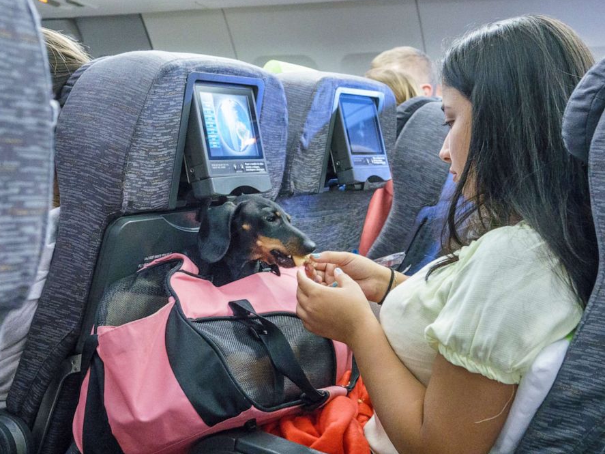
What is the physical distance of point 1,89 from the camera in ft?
1.47

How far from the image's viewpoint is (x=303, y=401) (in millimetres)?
1256

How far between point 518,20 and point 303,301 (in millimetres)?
674

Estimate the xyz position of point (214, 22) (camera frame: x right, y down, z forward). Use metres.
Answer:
(-1.16, -2.70, 7.64)

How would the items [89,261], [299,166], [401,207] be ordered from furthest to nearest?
1. [401,207]
2. [299,166]
3. [89,261]

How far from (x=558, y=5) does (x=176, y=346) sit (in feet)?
16.8

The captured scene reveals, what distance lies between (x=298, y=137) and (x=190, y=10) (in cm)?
640

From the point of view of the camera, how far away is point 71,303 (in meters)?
1.40

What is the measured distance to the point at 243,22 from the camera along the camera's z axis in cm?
736

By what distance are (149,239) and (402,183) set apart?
1355 mm

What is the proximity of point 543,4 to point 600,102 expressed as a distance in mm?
4897

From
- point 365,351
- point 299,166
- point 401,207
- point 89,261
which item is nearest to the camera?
point 365,351

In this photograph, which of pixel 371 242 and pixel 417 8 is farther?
pixel 417 8

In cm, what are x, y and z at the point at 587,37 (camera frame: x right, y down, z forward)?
(252, -167, 511)

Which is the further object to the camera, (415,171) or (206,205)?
(415,171)

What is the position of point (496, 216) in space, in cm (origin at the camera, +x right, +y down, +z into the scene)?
(34, -2, 102)

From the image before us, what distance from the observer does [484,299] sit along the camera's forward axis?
87 centimetres

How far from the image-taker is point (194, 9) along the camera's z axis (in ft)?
25.2

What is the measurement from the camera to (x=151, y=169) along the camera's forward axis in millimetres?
1352

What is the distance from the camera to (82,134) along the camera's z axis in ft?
4.37

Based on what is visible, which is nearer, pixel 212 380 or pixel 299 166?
pixel 212 380

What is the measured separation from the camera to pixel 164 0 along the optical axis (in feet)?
23.7

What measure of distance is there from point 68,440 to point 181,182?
745 millimetres
